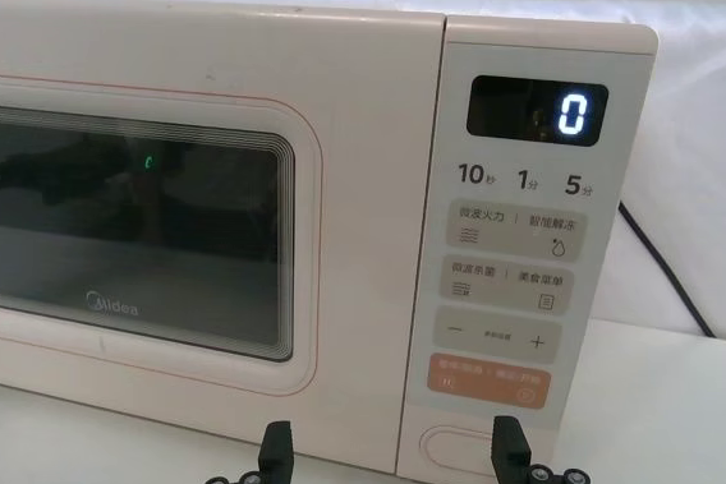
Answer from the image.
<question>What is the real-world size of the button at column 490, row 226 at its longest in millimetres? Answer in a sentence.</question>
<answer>That's around 58mm.</answer>
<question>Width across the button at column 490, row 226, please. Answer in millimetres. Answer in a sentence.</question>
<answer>I'd estimate 21mm.</answer>
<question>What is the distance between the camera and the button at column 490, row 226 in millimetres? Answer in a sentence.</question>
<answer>That's 221mm.</answer>
